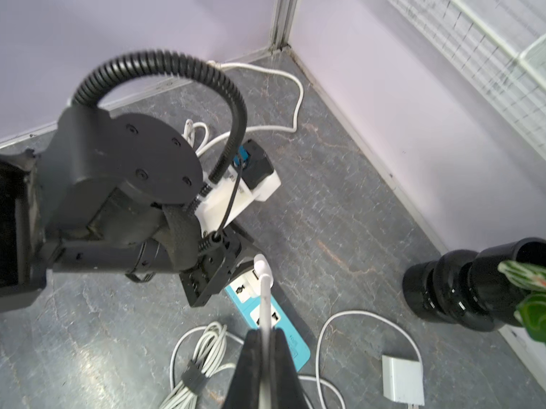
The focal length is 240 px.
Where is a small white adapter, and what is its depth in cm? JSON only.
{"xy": [403, 373], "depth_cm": 34.8}
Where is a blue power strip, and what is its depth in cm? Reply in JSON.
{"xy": [248, 307], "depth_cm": 33.2}
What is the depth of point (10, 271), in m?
0.124
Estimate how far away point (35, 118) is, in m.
0.437
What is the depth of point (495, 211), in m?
0.377
